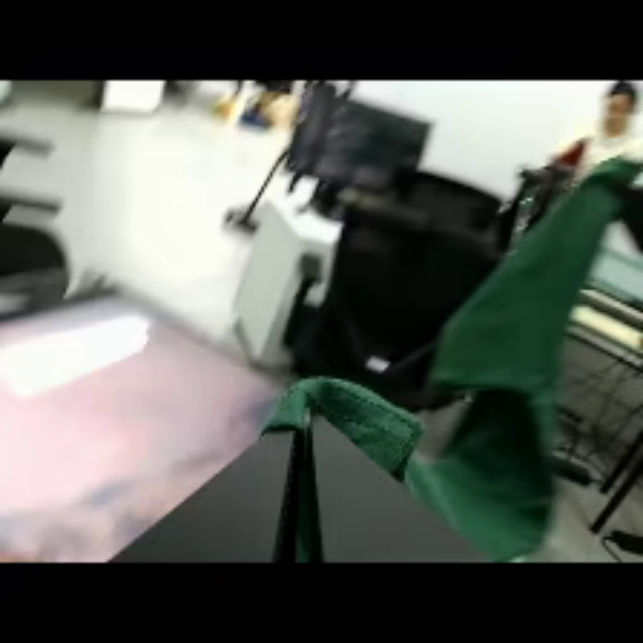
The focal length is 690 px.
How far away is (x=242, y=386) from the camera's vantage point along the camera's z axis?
1.27 m

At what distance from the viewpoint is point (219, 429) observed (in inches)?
44.80

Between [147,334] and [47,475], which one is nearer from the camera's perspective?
[47,475]

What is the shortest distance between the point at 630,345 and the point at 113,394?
1.96 meters

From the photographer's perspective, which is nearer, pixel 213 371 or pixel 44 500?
pixel 44 500

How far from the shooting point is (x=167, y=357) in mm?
1269

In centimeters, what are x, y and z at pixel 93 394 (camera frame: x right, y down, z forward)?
(-32.6, 9.9, 109.1)

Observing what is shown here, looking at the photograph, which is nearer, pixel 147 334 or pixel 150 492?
pixel 150 492

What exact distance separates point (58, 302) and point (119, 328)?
0.402ft

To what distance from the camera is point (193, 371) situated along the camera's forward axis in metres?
1.26

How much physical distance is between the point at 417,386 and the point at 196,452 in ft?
3.66

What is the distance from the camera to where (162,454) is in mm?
1031

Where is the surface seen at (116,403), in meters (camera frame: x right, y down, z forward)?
(-0.291, 0.113, 1.094)

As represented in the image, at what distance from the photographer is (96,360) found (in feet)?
3.86

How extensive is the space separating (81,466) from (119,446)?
0.07m

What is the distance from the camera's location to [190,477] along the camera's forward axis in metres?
1.01

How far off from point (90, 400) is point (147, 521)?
0.26 meters

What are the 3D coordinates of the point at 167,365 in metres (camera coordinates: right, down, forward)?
(-0.237, 0.061, 1.245)

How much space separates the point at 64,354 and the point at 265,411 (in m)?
0.36

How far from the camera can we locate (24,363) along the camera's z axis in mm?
1091

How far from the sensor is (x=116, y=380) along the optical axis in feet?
3.76
